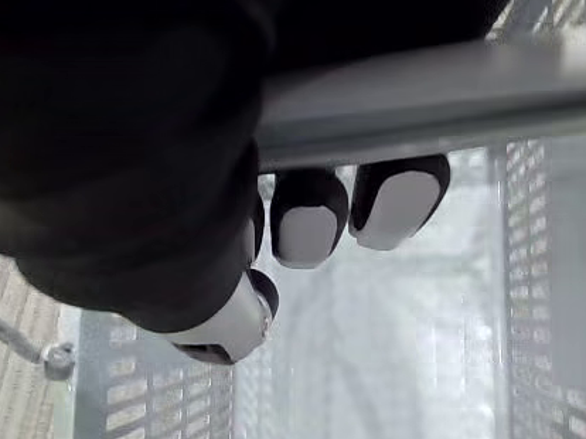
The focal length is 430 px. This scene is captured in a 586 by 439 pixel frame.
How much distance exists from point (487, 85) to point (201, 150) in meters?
0.036

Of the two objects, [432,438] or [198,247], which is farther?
[432,438]

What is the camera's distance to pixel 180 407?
0.880 feet

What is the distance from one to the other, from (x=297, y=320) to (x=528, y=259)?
163 millimetres

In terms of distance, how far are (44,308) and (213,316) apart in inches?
29.31

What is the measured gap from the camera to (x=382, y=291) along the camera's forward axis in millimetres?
350

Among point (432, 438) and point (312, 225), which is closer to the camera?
point (312, 225)

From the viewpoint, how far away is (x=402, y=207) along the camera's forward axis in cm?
10.0

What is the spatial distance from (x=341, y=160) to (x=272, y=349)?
0.952ft

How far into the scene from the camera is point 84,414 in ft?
0.628

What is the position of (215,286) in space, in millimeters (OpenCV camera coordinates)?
(-15, 13, 79)

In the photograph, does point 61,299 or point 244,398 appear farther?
point 244,398

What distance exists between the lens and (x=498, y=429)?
307mm

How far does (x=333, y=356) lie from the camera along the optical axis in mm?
333

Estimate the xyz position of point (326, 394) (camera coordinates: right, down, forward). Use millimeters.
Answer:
(26, 134, 322)

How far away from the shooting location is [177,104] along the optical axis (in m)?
0.048

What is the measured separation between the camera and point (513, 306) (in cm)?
31.6

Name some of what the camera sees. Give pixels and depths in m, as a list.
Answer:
- pale plastic basket [576,378]: 0.231 m
